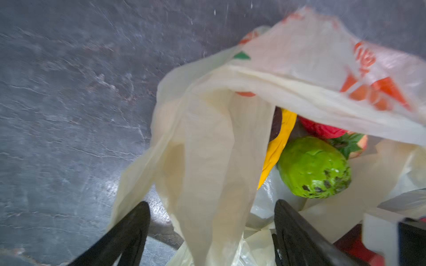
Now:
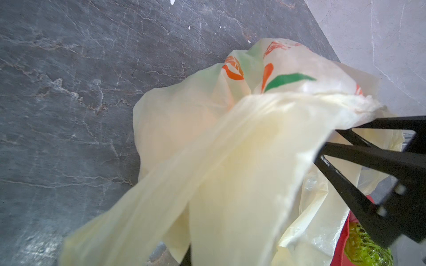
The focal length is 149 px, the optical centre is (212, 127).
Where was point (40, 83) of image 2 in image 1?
[89, 78]
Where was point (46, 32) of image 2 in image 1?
[92, 35]
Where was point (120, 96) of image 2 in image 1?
[146, 87]
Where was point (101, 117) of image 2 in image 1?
[132, 106]
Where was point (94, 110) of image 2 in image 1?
[126, 100]
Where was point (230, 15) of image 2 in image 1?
out of view
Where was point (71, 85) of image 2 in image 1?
[110, 79]
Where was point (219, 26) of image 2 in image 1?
[250, 5]
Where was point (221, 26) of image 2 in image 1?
[253, 5]
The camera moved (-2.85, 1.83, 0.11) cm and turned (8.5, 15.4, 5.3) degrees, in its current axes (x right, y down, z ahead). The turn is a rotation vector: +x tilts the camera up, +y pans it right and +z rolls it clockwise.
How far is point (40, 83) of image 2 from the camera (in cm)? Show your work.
Match in image 1: (89, 78)
Lens distortion: small
With the camera's turn undone = (89, 78) rotated by (-8.5, -15.4, -5.3) degrees = (3, 106)
Disparity in x = 3 - 40 = -37 px
Pixels from centre = 3 - 212 = -209 px
Depth = (focal length · move right - pixels from centre · move ahead) / disparity = (149 · (-2.85) - (-209) · 0.11) / (-37) = (-424.65 - (-22.99)) / (-37) = -401.66 / (-37) = 10.9 cm
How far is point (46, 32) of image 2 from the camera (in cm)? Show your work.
Match in image 1: (92, 35)
Lens distortion: small, but non-square pixels can throw off triangulation
Depth by eye ≈ 11.8 cm
